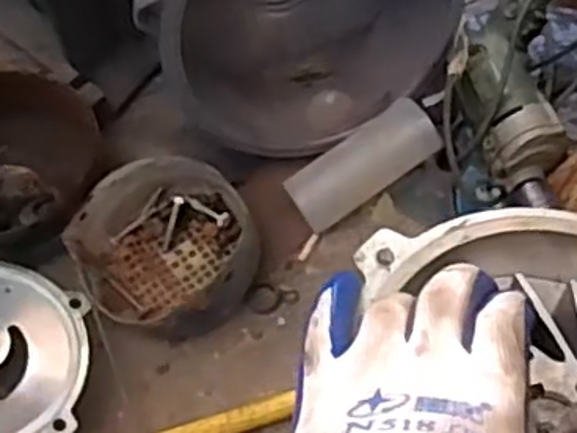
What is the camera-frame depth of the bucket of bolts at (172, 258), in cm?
89.3
